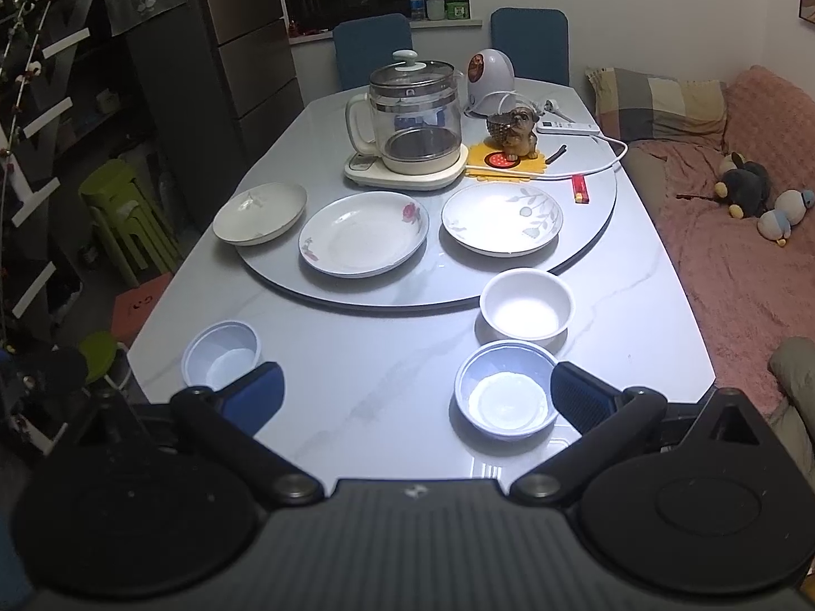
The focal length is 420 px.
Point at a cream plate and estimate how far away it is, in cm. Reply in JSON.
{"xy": [259, 212], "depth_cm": 76.7}
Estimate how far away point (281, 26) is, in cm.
177.2
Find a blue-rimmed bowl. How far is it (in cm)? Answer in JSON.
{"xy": [505, 396], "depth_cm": 45.8}
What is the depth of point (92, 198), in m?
1.409
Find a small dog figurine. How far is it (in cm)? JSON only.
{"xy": [515, 135], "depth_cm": 77.5}
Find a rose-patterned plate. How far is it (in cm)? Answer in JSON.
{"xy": [362, 234], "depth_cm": 65.5}
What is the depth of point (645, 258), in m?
0.600
